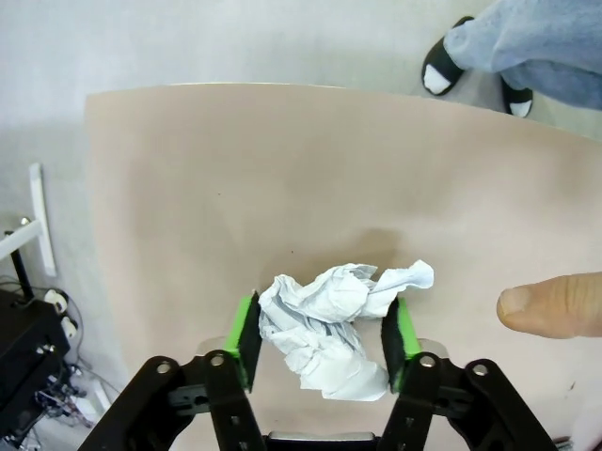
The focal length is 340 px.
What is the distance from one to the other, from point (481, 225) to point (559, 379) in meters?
0.152

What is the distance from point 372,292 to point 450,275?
0.159 feet

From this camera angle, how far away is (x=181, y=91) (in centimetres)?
12.8

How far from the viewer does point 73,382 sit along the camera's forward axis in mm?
1489

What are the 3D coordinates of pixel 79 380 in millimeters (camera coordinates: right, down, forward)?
(-1251, 829, 1472)

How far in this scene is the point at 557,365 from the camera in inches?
6.83

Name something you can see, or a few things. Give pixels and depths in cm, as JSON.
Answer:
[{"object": "white paper ball", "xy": [324, 324], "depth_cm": 13.3}]

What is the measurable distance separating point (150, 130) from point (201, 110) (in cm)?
2.6

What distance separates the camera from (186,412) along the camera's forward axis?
0.315 feet

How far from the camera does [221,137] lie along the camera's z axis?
0.439 feet

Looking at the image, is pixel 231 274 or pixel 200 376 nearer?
pixel 200 376

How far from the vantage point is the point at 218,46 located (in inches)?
34.34

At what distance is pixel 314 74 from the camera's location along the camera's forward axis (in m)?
0.891

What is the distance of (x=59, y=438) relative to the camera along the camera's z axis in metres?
1.793

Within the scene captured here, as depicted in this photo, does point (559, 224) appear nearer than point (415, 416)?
No

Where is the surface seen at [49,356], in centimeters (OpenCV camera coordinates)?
(-106.3, 52.4, 106.5)

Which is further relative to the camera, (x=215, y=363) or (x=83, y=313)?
(x=83, y=313)

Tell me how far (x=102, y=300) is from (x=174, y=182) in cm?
139.0
